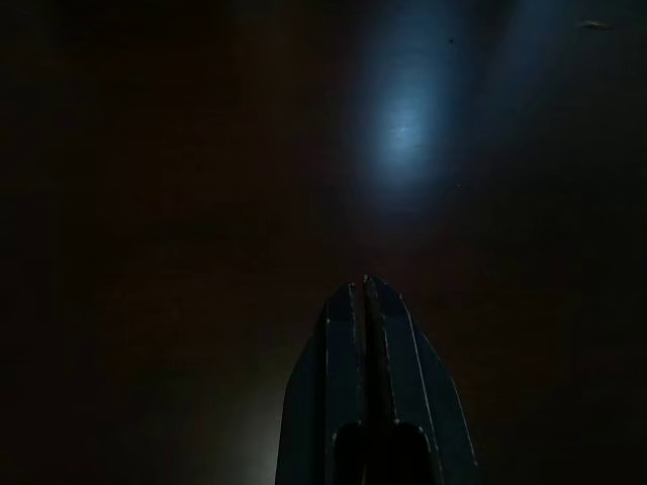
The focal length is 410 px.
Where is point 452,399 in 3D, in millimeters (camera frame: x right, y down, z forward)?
(21, 27, 70)

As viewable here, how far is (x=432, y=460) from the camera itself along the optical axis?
6.1 centimetres

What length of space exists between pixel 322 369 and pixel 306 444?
14 millimetres

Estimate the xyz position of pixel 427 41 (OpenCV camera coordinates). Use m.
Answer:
(0.080, -0.158, 0.325)

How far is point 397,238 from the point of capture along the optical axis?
0.20 metres

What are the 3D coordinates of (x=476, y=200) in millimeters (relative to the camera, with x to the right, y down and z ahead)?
(78, -22, 214)

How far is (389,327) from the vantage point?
0.260 ft

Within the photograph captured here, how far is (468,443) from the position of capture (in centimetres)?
6.4

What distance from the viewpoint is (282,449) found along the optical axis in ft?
0.21

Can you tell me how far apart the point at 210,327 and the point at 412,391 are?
0.11 m

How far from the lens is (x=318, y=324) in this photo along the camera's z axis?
8.9 centimetres

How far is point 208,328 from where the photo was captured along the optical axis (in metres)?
0.16

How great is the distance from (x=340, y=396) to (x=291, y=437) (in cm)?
1.0

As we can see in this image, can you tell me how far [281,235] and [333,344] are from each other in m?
0.12

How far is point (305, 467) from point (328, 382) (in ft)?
0.05

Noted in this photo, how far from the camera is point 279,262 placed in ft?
0.61

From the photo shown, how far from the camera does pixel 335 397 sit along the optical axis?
0.07 m
